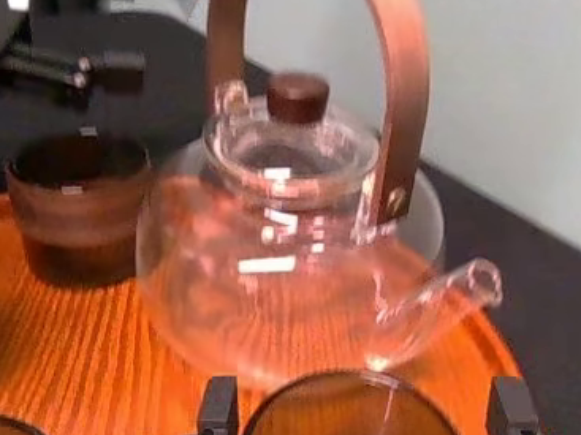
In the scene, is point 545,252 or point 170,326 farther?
point 545,252

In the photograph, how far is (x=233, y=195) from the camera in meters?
0.26

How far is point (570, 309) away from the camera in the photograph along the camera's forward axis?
13.35 inches

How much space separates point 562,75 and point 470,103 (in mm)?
79

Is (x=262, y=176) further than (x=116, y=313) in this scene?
No

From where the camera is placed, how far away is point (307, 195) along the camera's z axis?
0.810 feet

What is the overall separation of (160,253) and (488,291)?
0.14 m

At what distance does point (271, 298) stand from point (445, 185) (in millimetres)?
249

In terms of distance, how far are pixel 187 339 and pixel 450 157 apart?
0.941 feet

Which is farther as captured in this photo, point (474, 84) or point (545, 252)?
point (474, 84)

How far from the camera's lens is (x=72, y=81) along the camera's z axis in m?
0.29

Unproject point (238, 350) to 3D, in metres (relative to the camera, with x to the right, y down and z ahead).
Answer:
(-0.021, 0.054, 0.258)

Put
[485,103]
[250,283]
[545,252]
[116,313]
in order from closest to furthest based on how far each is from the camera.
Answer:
[250,283] < [116,313] < [545,252] < [485,103]

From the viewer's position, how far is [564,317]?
1.094ft

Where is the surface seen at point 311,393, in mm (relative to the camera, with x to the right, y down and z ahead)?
(7, 56, 199)

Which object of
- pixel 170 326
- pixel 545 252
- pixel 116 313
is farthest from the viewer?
pixel 545 252

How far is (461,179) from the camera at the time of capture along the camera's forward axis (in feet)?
1.53

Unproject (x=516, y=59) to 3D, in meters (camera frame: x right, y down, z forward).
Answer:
(0.152, -0.106, 0.405)

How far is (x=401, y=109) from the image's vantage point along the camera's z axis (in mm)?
212

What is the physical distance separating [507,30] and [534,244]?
14.4 cm

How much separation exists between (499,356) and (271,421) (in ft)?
0.47

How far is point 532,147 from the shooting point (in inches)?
16.22

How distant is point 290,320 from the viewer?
0.815 ft
